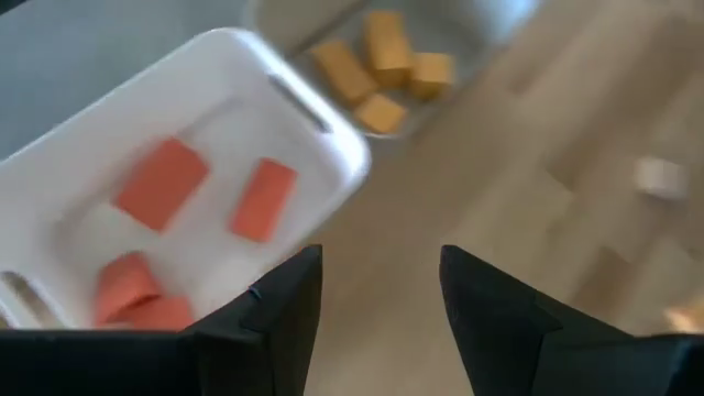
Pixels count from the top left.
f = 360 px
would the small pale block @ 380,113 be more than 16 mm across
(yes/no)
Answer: yes
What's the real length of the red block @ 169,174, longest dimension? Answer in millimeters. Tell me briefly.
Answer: The physical length of the red block @ 169,174 comes to roughly 61 mm.
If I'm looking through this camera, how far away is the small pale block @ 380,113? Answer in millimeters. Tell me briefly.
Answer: The camera is separated from the small pale block @ 380,113 by 282 mm.
